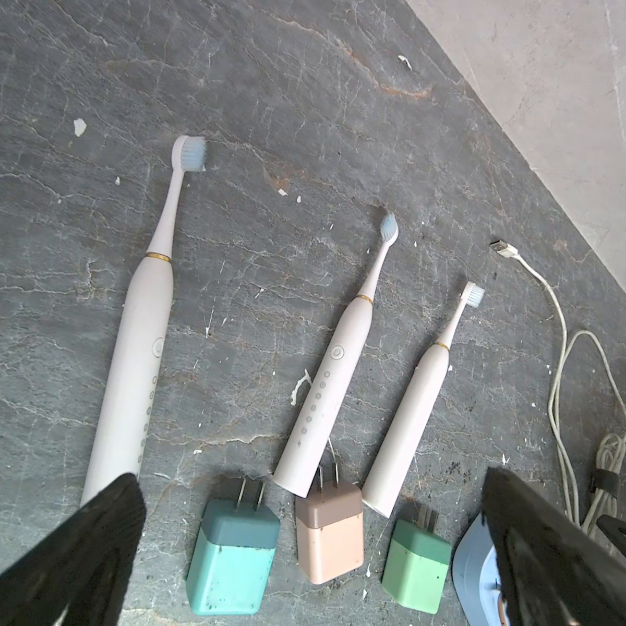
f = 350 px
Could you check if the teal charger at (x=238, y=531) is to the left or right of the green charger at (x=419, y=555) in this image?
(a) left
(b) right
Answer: a
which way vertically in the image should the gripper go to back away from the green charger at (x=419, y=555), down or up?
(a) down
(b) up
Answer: b
